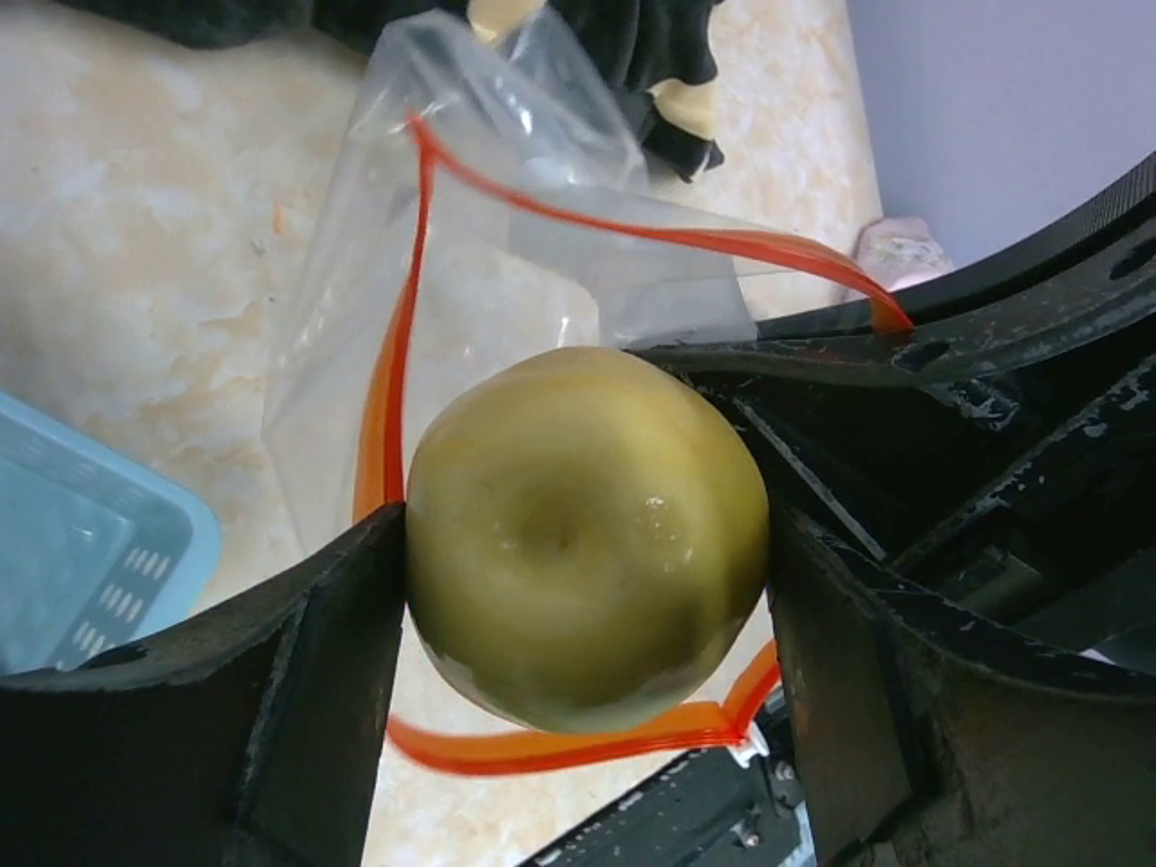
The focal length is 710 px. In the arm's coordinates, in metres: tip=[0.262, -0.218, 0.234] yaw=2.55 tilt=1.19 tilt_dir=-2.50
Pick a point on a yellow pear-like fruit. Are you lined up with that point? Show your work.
Yellow pear-like fruit: pixel (582, 535)
Spot straight below the gripper: (591, 525)
Offset right in the image ≈ -0.022 m
Offset up in the image ≈ -0.004 m
Image right, in the arm's axes = (cos(yaw), sin(yaw)) = (cos(2.55), sin(2.55)) = (-0.830, 0.558)
Image up, in the arm's axes = (-sin(yaw), cos(yaw)) = (-0.558, -0.830)
Move = offset right × image right + offset up × image up = -0.022 × (-0.830, 0.558) + (-0.004) × (-0.558, -0.830) = (0.020, -0.009) m
Goal = tip + move = (0.262, -0.218) + (0.020, -0.009) = (0.282, -0.227) m
Length of the move = √(0.020² + (-0.009)²) = 0.022 m
Lined up (within 0.02 m)? 0.022 ≥ 0.02, so no
